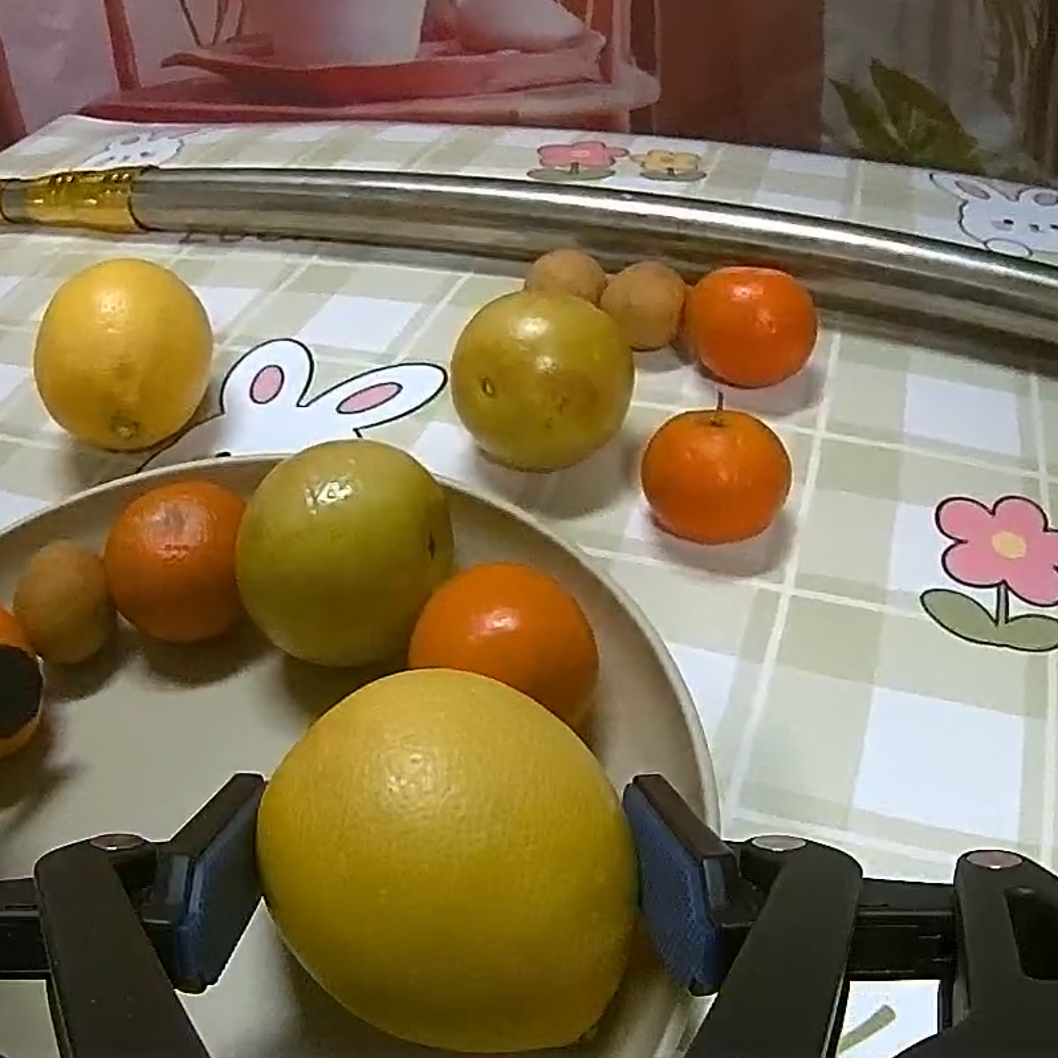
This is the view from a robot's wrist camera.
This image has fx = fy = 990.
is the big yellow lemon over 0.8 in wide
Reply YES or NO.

YES

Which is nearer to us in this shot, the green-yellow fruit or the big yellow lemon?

The big yellow lemon

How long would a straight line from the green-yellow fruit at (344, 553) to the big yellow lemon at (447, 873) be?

3.7 in

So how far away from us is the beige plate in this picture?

7.7 in

